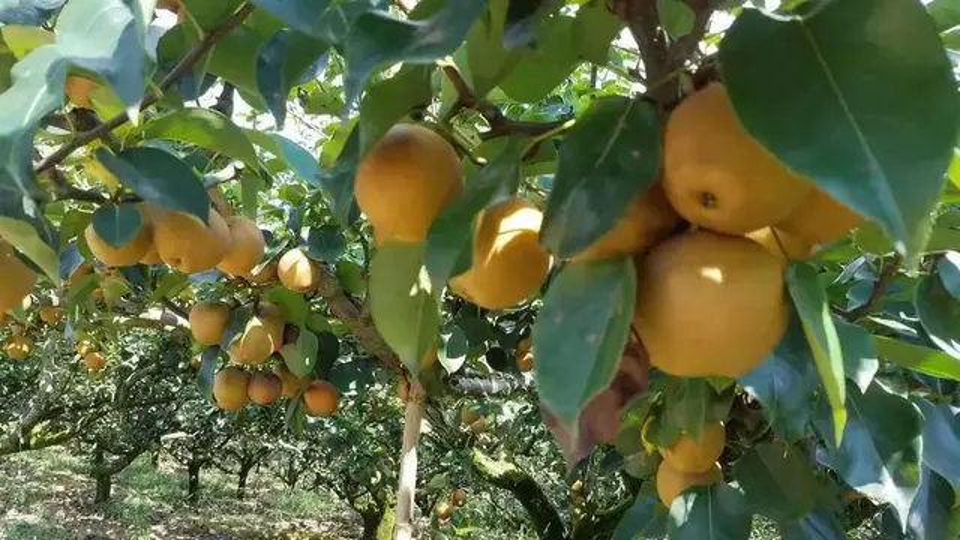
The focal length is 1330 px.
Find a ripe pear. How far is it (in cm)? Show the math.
Position in the image: (710, 305)
Edge pixels: (635, 311), (786, 299)
Size in pixels = sqrt((786 - 635)^2 + (311 - 299)^2) = 151 px
Physical size ≈ 7.8 cm
Distance from the camera = focal length * physical size / size in pixels = 1330 * 7.8 / 151 = 68.7 cm
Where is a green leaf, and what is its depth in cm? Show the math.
Position in the image: (819, 336)
Edge pixels: (800, 263), (842, 437)
Size in pixels = sqrt((842 - 800)^2 + (437 - 263)^2) = 179 px
Physical size ≈ 8.9 cm
Distance from the camera = focal length * physical size / size in pixels = 1330 * 8.9 / 179 = 66.1 cm
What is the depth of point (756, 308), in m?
0.68
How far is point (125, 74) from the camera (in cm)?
67.8
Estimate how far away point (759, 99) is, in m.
0.61
